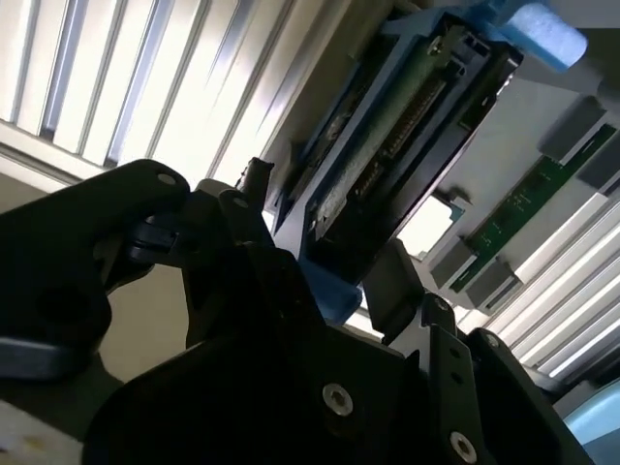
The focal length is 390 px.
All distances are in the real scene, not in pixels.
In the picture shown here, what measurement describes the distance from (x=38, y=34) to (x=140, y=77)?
57mm

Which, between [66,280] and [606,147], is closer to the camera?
[66,280]

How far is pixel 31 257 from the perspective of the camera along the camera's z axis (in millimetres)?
66

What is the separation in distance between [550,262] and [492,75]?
259 mm

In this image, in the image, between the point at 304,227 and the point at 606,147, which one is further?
the point at 606,147

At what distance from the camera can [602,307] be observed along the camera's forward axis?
0.310 metres

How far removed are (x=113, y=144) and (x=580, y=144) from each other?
0.279m

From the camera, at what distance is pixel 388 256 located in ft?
0.466

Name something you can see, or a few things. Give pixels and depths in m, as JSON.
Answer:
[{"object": "disk", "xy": [388, 144], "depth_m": 0.092}]

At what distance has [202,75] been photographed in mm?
221

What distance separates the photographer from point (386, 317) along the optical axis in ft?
0.413

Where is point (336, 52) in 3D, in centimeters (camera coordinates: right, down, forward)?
(1.5, -9.6, 20.6)

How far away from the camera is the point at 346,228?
0.339ft

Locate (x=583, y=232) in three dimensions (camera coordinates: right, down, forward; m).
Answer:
(0.198, 0.001, 0.273)

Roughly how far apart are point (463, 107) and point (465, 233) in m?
0.197

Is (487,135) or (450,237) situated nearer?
(487,135)

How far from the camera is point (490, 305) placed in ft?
0.900

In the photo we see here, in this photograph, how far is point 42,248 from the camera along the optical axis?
68 mm
